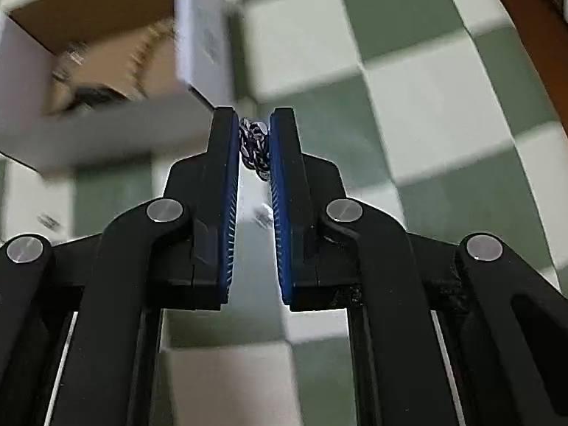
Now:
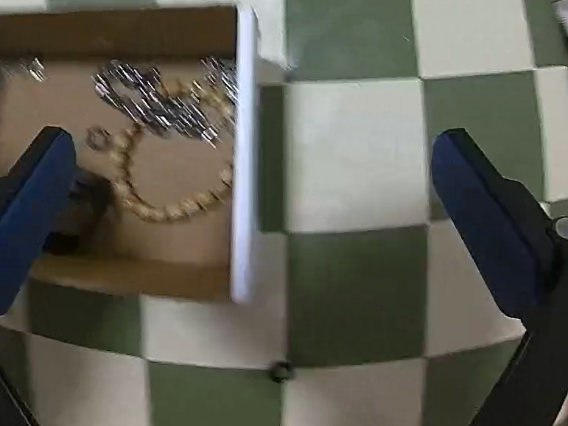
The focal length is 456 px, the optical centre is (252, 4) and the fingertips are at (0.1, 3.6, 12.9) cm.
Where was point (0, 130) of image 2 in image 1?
[57, 95]
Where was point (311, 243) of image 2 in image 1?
[273, 99]
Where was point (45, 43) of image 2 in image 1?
[83, 22]
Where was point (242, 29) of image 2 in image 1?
out of view
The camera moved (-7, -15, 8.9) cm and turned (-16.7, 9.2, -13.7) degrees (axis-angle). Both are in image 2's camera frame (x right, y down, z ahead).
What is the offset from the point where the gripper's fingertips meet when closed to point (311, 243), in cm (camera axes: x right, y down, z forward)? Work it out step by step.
Same point in image 1: (273, 99)
Lens distortion: too large to triangulate
Depth by eye: about 21.0 cm
Right of the camera: about 3.0 cm
Down from the camera: about 12.3 cm
From the fingertips = (right, down, depth) - fingertips = (3.0, 12.3, 21.0) - (0.1, 3.6, 12.9) = (2.9, 8.7, 8.1) cm
Between the fingers? no
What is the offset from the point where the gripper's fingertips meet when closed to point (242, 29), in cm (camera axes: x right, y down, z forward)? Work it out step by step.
Same point in image 1: out of view, so can't triangulate
Depth by eye: about 18.2 cm
Right of the camera = (x - centre x) * depth / focal length = (242 - 252) * 18.2 / 456 = -0.4 cm
Down from the camera = (y - centre y) * depth / focal length = (29 - 4) * 18.2 / 456 = 1.0 cm
From the fingertips = (right, down, depth) - fingertips = (-0.4, 1.0, 18.2) - (0.1, 3.6, 12.9) = (-0.5, -2.6, 5.3) cm
Between the fingers? no
